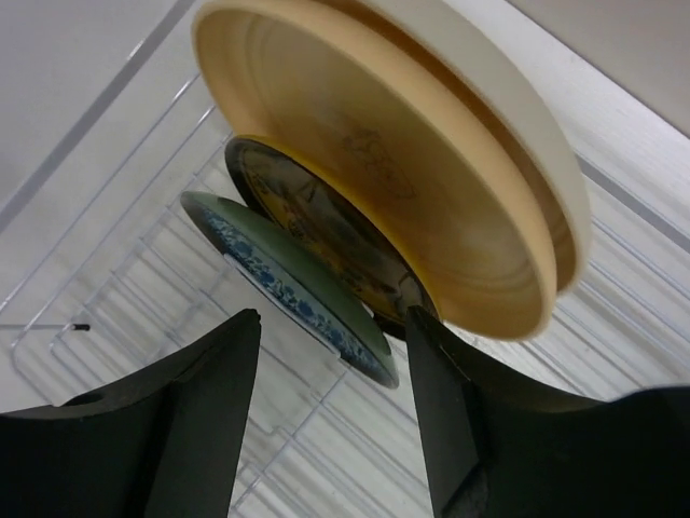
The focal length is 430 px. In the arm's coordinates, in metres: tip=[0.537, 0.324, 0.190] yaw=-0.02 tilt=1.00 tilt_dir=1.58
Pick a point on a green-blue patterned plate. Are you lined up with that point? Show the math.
Green-blue patterned plate: pixel (292, 285)
Spot straight below the gripper: (336, 317)
Gap right in the picture ≈ -0.016 m
Gap up in the picture ≈ 0.013 m
Picture right, in the arm's axes = (cos(yaw), sin(yaw)) = (cos(-0.02), sin(-0.02)) = (1.000, -0.020)
Picture up, in the arm's axes = (-sin(yaw), cos(yaw)) = (0.020, 1.000)
Move = gap right · picture right + gap up · picture up = -0.016 · (1.000, -0.020) + 0.013 · (0.020, 1.000) = (-0.016, 0.013) m
New position = tip + move = (0.537, 0.324) + (-0.016, 0.013) = (0.521, 0.337) m
Distance to move = √((-0.016)² + 0.013²) = 0.021 m
Lined up (within 0.02 m)? 0.021 ≥ 0.02, so no
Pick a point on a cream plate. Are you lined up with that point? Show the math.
Cream plate: pixel (507, 120)
Spot straight below the gripper: (336, 317)
Gap right in the picture ≈ 0.052 m
Gap up in the picture ≈ 0.053 m
Picture right, in the arm's axes = (cos(yaw), sin(yaw)) = (cos(-0.02), sin(-0.02)) = (1.000, -0.020)
Picture up, in the arm's axes = (-sin(yaw), cos(yaw)) = (0.020, 1.000)
Move = gap right · picture right + gap up · picture up = 0.052 · (1.000, -0.020) + 0.053 · (0.020, 1.000) = (0.053, 0.052) m
New position = tip + move = (0.537, 0.324) + (0.053, 0.052) = (0.590, 0.376) m
Distance to move = √(0.053² + 0.052²) = 0.074 m
Lined up (within 0.02 m)? 0.074 ≥ 0.02, so no
